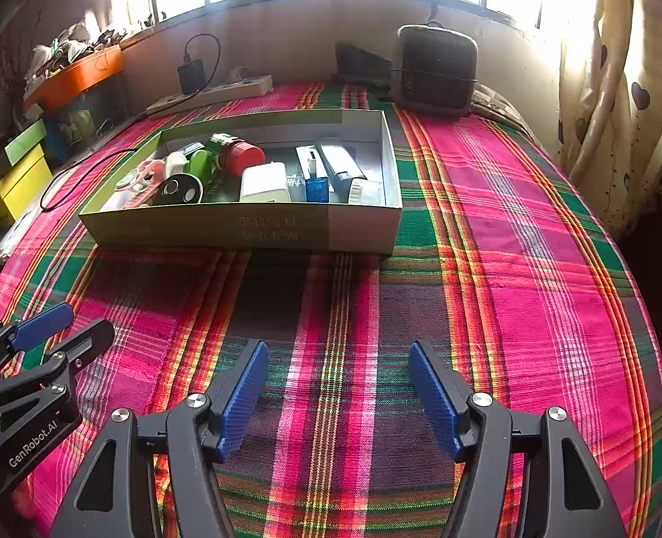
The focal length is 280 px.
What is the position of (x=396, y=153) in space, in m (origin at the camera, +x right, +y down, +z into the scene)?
(0.062, -0.110, 0.241)

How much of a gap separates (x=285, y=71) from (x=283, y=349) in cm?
55.0

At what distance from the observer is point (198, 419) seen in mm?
63

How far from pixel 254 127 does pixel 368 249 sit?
0.593ft

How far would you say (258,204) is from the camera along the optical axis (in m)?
0.136

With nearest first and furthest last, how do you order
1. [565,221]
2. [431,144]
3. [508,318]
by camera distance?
[508,318] → [565,221] → [431,144]

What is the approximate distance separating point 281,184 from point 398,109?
0.887 ft

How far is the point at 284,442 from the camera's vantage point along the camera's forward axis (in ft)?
0.317

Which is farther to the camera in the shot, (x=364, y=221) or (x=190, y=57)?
(x=190, y=57)

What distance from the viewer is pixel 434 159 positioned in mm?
233

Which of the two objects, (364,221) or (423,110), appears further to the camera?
(423,110)

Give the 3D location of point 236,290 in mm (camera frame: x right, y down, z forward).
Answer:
(-52, 12, 146)

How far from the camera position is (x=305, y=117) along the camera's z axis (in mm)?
230

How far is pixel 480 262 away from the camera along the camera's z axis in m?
0.155

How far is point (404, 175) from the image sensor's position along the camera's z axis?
216mm

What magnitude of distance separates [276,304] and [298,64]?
0.520 meters

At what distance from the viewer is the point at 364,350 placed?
0.123 m

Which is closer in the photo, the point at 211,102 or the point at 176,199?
the point at 176,199

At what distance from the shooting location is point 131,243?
0.168 metres

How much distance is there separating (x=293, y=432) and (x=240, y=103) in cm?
46.0

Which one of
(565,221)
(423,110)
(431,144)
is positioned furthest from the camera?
(423,110)

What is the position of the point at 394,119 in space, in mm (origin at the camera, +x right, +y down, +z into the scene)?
(78, -188, 305)

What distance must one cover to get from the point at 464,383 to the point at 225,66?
0.642 metres
